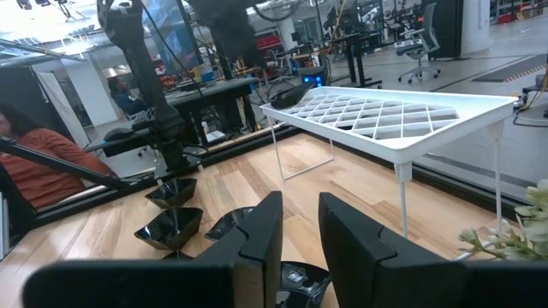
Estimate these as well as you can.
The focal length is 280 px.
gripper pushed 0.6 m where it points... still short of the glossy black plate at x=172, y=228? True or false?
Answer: false
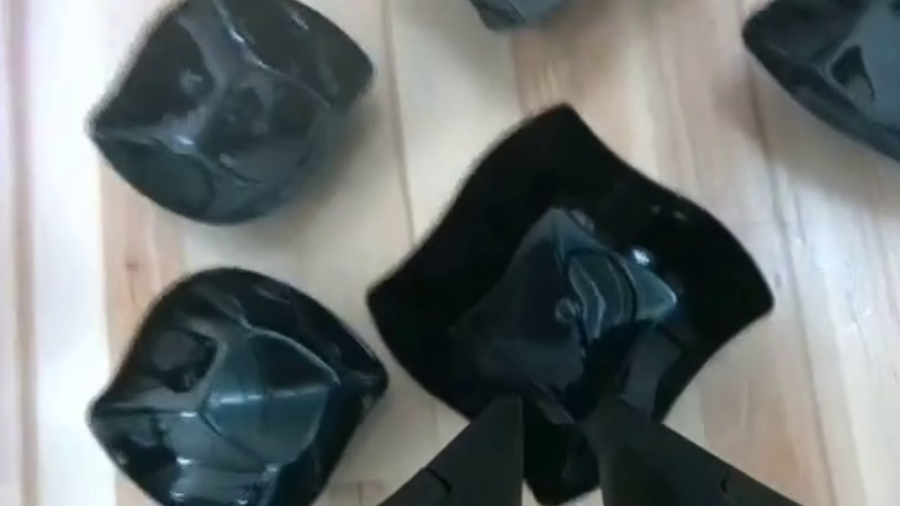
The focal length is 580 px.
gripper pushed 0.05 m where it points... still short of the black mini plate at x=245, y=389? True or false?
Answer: true
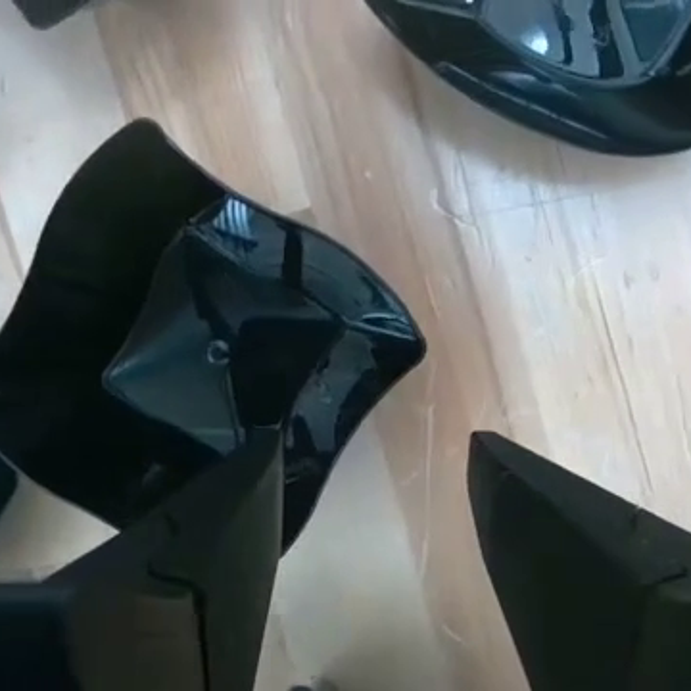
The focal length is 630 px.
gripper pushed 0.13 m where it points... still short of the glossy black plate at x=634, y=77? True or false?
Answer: false
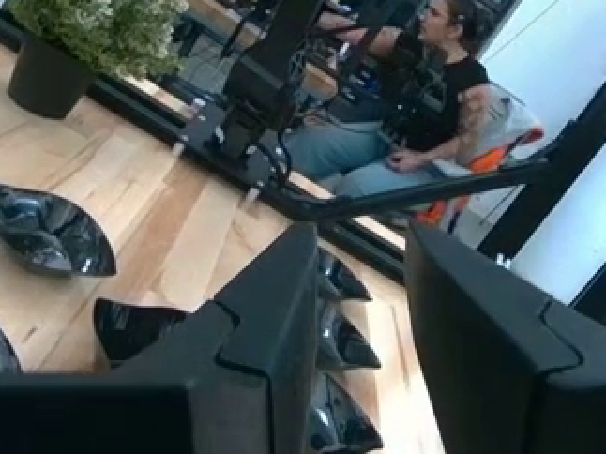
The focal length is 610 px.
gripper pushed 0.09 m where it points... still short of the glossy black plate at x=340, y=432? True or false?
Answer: true
